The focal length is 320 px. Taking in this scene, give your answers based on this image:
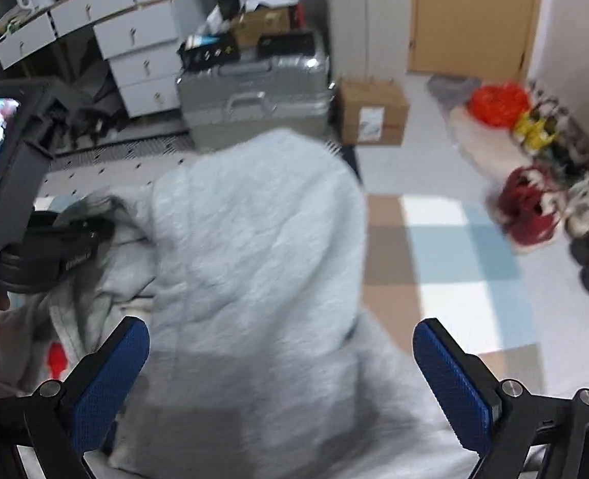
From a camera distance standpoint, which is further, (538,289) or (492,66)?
(492,66)

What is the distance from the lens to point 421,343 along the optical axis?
0.319ft

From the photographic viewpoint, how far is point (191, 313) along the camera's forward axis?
0.608ft

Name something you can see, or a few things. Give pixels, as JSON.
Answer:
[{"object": "hoodie", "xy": [253, 242]}]

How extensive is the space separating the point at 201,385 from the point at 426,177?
0.907 metres

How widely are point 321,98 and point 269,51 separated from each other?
0.205 m

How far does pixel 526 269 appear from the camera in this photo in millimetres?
666

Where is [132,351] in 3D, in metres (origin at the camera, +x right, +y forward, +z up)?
(-0.051, 0.087, -0.037)

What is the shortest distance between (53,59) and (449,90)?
200.3cm

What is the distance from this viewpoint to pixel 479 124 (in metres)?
1.060

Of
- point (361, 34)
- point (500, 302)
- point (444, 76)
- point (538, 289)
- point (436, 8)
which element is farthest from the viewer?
point (444, 76)

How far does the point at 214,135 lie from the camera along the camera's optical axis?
94.8 cm

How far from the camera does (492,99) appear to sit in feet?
3.293

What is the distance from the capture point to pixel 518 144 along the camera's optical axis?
3.156 ft

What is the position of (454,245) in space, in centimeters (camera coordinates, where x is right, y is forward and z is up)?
(14.2, 25.5, -0.7)

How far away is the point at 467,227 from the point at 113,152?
4.156 ft

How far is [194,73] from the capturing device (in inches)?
30.96

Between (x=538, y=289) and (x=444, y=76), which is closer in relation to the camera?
(x=538, y=289)
